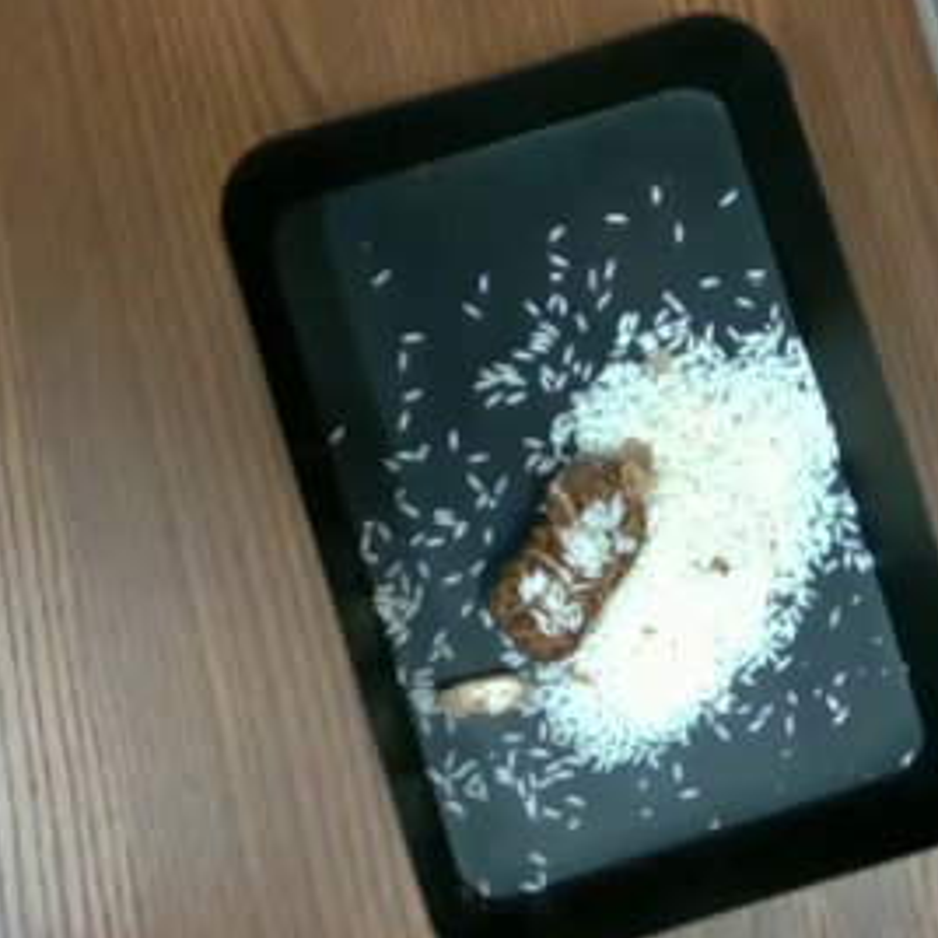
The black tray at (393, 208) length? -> 11.3 inches
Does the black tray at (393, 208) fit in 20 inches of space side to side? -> yes
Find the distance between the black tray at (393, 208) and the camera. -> 15.6 inches
